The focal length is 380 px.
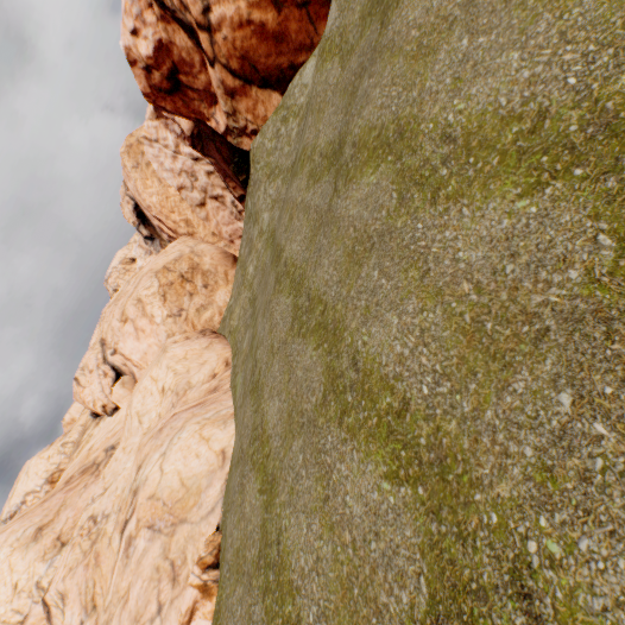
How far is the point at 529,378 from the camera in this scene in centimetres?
297

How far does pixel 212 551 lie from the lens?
9.63 m

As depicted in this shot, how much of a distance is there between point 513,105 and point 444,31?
2.17 meters

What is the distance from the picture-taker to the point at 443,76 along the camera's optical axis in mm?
4952

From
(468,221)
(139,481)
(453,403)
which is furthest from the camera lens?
(139,481)

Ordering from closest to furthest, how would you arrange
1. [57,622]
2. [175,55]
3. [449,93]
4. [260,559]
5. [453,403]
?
1. [453,403]
2. [449,93]
3. [260,559]
4. [57,622]
5. [175,55]

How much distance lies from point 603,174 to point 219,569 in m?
10.3

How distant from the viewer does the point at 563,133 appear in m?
3.25

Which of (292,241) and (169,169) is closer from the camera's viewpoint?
(292,241)

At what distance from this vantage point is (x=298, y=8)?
675 inches

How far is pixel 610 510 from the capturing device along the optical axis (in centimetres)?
224

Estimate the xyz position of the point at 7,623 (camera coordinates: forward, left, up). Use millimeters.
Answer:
(21644, 17103, -17336)

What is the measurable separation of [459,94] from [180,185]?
6504 centimetres

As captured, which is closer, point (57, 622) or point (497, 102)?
point (497, 102)

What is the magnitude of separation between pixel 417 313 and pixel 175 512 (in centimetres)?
1158

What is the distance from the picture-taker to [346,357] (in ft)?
18.4

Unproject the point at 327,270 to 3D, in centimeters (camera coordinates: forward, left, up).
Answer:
(718, -27, 81)

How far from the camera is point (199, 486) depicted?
12.3 metres

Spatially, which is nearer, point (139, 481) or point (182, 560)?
point (182, 560)

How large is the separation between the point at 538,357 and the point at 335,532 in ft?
10.5

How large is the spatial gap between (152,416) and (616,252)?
21151mm

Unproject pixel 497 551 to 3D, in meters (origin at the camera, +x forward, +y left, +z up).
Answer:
(2.83, -1.32, -1.71)

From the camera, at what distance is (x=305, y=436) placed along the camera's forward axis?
241 inches
